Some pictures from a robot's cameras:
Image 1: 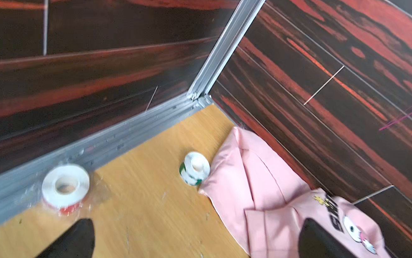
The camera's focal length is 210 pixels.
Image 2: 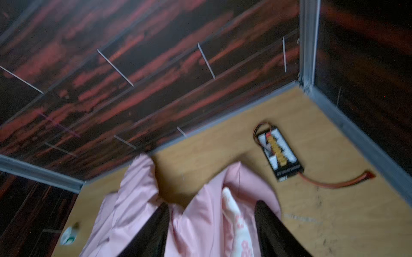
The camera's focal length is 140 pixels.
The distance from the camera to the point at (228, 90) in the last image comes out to 51.2 centimetres.
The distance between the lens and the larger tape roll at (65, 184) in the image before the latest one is 27.2 centimetres.
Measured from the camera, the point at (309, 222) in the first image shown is 9.1 centimetres away.
